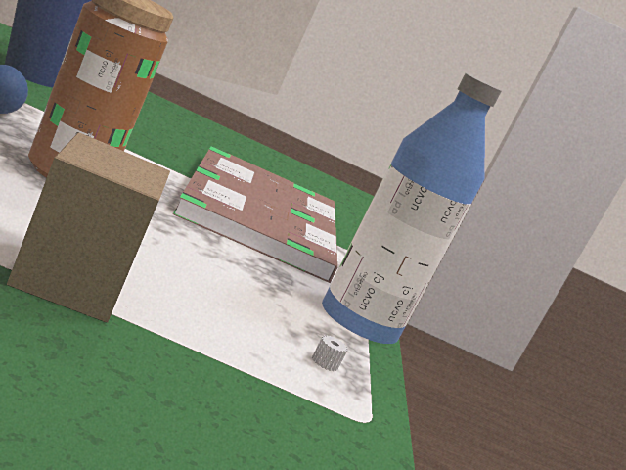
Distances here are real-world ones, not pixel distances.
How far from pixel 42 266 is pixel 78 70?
0.209 metres

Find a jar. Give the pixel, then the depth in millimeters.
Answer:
[103,76], 636 millimeters

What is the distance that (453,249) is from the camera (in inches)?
115.31

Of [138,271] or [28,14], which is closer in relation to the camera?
[138,271]

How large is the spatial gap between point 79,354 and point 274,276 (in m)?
0.255

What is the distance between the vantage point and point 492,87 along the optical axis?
618mm

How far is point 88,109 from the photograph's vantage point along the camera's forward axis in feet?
2.109

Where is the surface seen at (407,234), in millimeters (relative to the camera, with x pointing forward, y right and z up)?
(631, 70, 0)

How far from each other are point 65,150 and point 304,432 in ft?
0.687

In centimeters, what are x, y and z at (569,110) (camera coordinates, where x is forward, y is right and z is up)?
(277.7, 83.6, 40.6)

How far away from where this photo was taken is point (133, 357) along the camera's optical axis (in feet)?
1.565

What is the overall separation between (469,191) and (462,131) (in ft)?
0.145

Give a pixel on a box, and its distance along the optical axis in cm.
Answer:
[88,226], 47.8 cm

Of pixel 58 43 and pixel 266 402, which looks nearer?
pixel 266 402

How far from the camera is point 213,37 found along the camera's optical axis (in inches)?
221.63

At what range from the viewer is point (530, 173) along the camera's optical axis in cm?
284.2

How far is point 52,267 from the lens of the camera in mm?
485

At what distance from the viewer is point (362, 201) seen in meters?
1.074

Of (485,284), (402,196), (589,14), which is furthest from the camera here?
(485,284)
